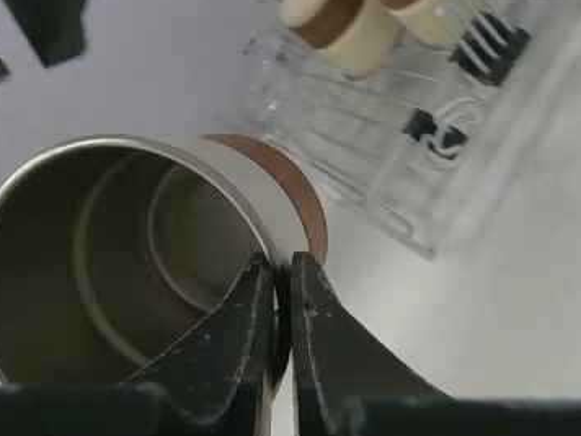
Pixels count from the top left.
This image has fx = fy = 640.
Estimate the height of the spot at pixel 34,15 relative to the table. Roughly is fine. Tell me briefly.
Its height is 30 cm.
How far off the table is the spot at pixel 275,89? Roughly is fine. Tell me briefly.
It's 11 cm up.
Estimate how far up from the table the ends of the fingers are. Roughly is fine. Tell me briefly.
I'd estimate 23 cm.
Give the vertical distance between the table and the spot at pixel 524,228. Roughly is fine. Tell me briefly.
It's 0 cm up.
